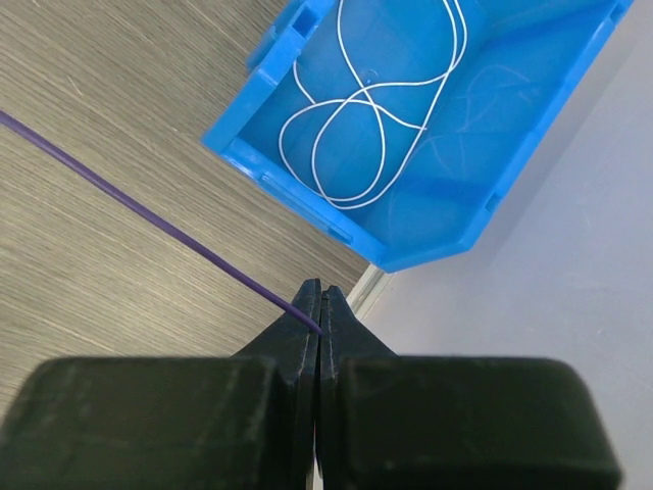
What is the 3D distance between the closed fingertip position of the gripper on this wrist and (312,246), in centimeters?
17.3

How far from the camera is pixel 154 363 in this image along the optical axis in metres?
0.035

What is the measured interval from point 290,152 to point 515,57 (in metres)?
0.176

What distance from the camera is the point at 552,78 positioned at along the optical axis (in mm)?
244

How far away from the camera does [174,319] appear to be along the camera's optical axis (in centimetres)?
29.3

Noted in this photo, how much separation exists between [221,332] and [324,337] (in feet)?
0.772

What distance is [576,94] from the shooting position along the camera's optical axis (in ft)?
1.124

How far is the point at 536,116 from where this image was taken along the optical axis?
0.237m

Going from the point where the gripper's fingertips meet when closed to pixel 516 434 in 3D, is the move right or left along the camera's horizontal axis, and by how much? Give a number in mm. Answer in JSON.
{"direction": "right", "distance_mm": 18}

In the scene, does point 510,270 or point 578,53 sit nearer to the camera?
point 578,53

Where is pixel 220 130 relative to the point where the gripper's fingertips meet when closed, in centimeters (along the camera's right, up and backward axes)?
(-5.4, 7.8, -6.1)

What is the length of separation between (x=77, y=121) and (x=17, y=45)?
48 millimetres

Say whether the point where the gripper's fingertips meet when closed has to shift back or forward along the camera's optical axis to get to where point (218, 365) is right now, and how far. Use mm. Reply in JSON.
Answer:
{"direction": "back", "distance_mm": 115}

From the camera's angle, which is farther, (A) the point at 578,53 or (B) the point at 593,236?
(B) the point at 593,236

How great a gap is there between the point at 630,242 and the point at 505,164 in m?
0.091

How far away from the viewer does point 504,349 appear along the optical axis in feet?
0.864

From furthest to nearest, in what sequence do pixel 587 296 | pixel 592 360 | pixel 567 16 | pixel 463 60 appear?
pixel 463 60 → pixel 567 16 → pixel 587 296 → pixel 592 360

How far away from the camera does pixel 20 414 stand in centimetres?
3.2

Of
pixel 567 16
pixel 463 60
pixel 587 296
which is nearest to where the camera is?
pixel 587 296

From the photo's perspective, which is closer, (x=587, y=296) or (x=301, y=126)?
(x=587, y=296)

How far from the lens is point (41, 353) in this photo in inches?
10.45

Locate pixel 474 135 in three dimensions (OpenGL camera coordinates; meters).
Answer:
(0.102, 0.076, -0.275)

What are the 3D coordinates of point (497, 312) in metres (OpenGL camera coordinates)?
(0.121, -0.049, -0.284)

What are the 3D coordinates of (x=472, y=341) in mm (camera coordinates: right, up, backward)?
(104, -69, -285)

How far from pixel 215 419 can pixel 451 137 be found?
29.8cm

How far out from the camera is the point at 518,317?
269mm

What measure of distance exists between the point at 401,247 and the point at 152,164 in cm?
17.6
